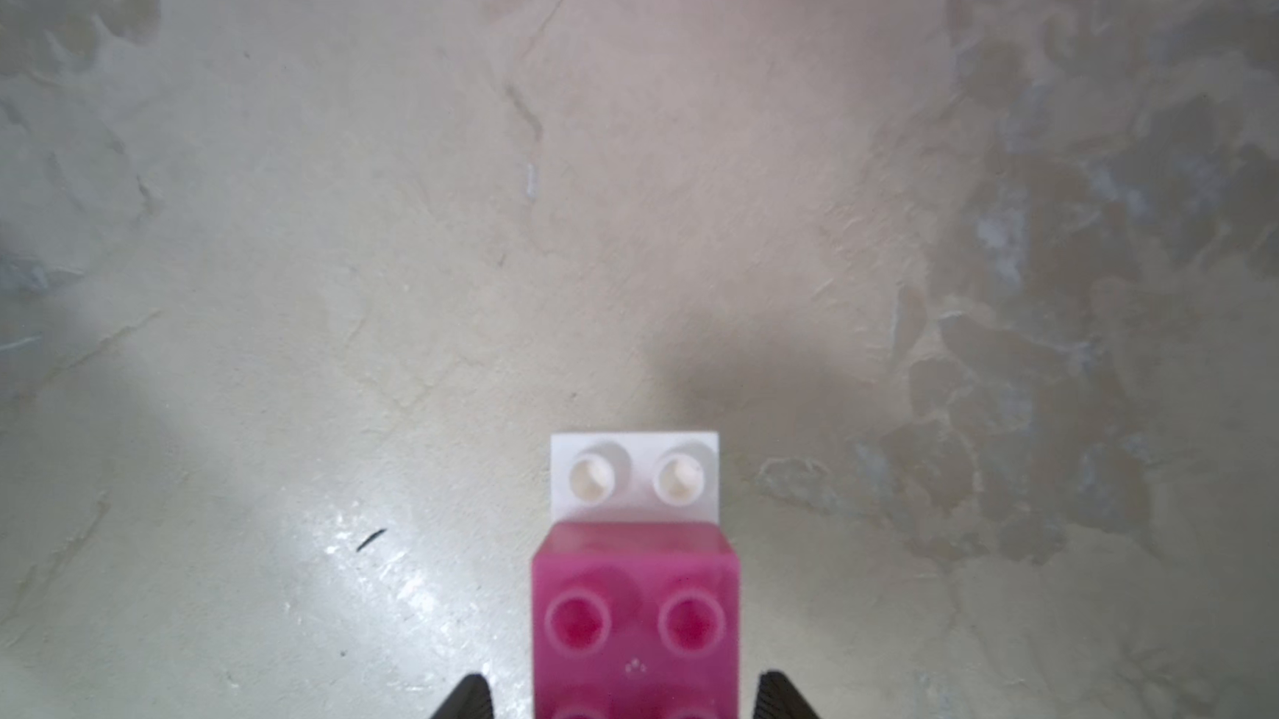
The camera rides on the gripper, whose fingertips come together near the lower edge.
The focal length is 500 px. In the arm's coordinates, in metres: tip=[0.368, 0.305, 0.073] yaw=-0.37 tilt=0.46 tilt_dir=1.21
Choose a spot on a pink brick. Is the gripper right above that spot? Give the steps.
Pink brick: at (635, 655)
Where the gripper would land: (626, 709)
Gap right in the picture: about 0.001 m
Gap up in the picture: about 0.019 m
Picture right, in the arm's axes = (cos(yaw), sin(yaw)) = (cos(-0.37), sin(-0.37)) = (0.932, -0.362)
Picture up, in the arm's axes = (-sin(yaw), cos(yaw)) = (0.362, 0.932)
Move = gap right * picture right + gap up * picture up = 0.001 * (0.932, -0.362) + 0.019 * (0.362, 0.932) = (0.008, 0.017) m
New position = tip + move = (0.368, 0.305) + (0.008, 0.017) = (0.376, 0.322) m
Distance to move = sqrt(0.008^2 + 0.017^2) = 0.019 m
Lined up (within 0.02 m)? 0.019 < 0.02, so yes
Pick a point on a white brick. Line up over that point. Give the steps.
White brick: at (635, 472)
Where the gripper would land: (626, 709)
Gap right in the picture: about 0.001 m
Gap up in the picture: about 0.043 m
Picture right, in the arm's axes = (cos(yaw), sin(yaw)) = (cos(-0.37), sin(-0.37)) = (0.932, -0.362)
Picture up, in the arm's axes = (-sin(yaw), cos(yaw)) = (0.362, 0.932)
Move = gap right * picture right + gap up * picture up = 0.001 * (0.932, -0.362) + 0.043 * (0.362, 0.932) = (0.016, 0.040) m
New position = tip + move = (0.368, 0.305) + (0.016, 0.040) = (0.384, 0.345) m
Distance to move = sqrt(0.016^2 + 0.040^2) = 0.043 m
Lined up before the move (within 0.02 m)? 0.043 >= 0.02, so no
